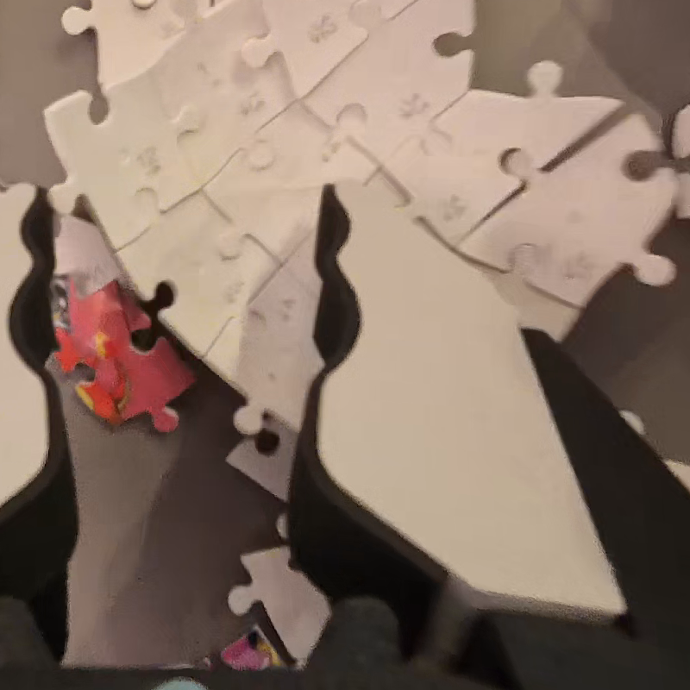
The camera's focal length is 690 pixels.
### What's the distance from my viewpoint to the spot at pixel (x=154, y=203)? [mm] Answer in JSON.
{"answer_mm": 133}

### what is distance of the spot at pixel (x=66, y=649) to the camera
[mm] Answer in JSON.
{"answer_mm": 164}

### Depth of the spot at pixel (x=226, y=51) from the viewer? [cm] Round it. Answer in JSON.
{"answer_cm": 13}

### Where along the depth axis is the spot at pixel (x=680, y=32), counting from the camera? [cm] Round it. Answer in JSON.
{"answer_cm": 16}

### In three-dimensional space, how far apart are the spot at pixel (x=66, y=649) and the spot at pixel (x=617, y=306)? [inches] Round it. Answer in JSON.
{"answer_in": 6}

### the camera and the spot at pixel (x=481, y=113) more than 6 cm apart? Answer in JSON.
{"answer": true}

